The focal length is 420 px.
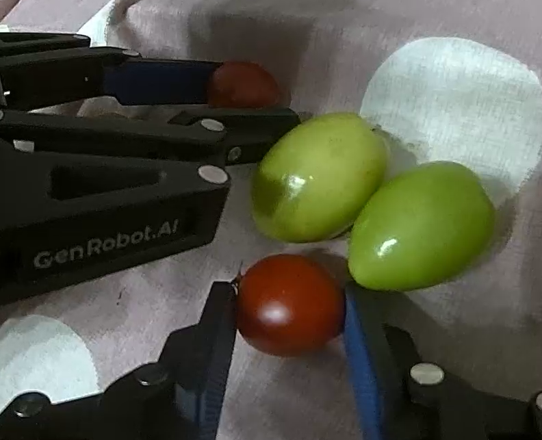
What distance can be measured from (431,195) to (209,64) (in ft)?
0.344

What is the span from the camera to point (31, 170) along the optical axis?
0.073 m

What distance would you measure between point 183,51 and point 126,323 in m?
0.118

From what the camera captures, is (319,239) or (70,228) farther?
(319,239)

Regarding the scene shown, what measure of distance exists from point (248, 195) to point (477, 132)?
8.4cm

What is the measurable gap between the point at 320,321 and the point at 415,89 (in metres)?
0.082

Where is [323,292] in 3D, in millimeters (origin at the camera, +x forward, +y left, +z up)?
(112, -14, -20)

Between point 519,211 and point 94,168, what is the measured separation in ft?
0.408

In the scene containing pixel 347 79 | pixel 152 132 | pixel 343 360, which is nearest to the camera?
pixel 152 132

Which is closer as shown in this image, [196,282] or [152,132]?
[152,132]

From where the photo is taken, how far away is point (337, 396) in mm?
117

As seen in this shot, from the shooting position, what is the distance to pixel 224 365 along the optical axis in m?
0.099

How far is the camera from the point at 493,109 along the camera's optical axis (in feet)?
0.392

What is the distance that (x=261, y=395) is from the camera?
0.124 meters

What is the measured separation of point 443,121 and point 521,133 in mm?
27

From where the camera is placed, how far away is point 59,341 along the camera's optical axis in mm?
150

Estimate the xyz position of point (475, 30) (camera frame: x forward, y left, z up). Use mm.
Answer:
(154, -89, 82)

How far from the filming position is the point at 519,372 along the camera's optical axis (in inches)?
4.00

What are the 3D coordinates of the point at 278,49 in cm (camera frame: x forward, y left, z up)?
(15.4, -0.2, 6.6)

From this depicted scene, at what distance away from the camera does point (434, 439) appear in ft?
0.209

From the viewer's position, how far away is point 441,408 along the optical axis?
6.9cm

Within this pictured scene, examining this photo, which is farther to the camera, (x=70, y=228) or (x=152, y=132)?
(x=152, y=132)

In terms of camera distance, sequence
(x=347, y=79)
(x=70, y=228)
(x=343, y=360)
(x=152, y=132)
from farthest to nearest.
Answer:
1. (x=347, y=79)
2. (x=343, y=360)
3. (x=152, y=132)
4. (x=70, y=228)
